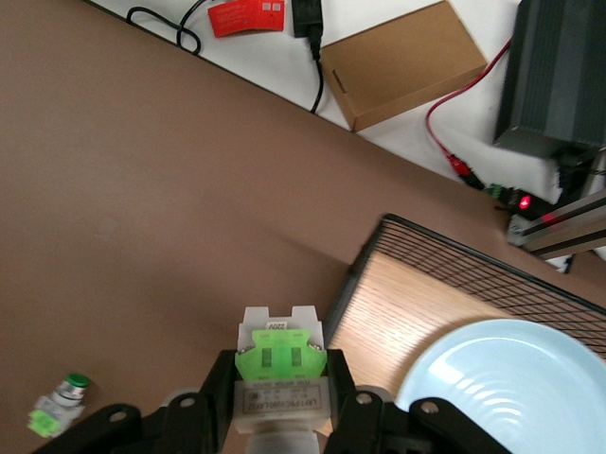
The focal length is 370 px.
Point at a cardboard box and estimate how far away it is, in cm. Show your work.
Position in the image: (402, 61)
Edge pixels: (332, 92), (469, 34)
Size in the image = sqrt((469 - 332)^2 + (92 - 34)^2) = 149 px
Actual size: about 20.3 cm
Depth = focal length * actual size / size in the image = 370 * 20.3 / 149 = 50.4 cm
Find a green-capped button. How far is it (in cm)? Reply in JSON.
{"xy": [58, 404], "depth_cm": 42.4}
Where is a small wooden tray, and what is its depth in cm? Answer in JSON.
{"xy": [398, 312], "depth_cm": 30.5}
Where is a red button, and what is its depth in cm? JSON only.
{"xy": [280, 332], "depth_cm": 14.8}
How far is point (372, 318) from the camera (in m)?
0.305
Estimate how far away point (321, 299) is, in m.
0.466
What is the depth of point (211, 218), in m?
0.495
